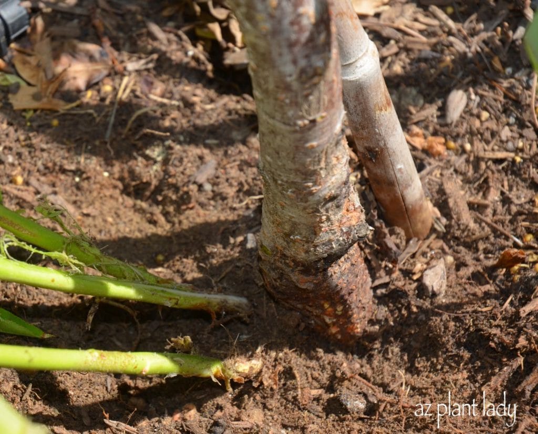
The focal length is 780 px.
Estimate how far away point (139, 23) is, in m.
0.482
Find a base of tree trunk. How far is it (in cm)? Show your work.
Location: (324, 292)
Edges: (260, 265), (372, 311)
Apparent span = √((372 - 260)² + (311 - 265)²) = 121 px
Real span ≈ 5.6 cm
Distance = focal length × real span / apparent span = 780 × 5.6 / 121 = 36.1 cm
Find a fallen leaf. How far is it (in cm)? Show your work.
Location: (80, 64)
Edges: (53, 59), (110, 70)
Apparent span = √((110 - 53)² + (70 - 59)²) = 58 px
Real span ≈ 3.4 cm
Distance = focal length × real span / apparent span = 780 × 3.4 / 58 = 45.7 cm
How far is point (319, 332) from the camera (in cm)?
38.0
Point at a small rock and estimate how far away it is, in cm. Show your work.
Location: (435, 280)
Edges: (432, 296), (440, 260)
Apparent span = √((440 - 432)² + (296 - 260)²) = 37 px
Real span ≈ 1.8 cm
Distance = focal length × real span / apparent span = 780 × 1.8 / 37 = 37.9 cm
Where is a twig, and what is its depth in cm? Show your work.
Location: (114, 109)
Edges: (112, 155), (126, 75)
Apparent span = √((126 - 112)² + (155 - 75)²) = 81 px
Real span ≈ 4.7 cm
Distance = focal length × real span / apparent span = 780 × 4.7 / 81 = 45.3 cm
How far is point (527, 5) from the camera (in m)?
0.448
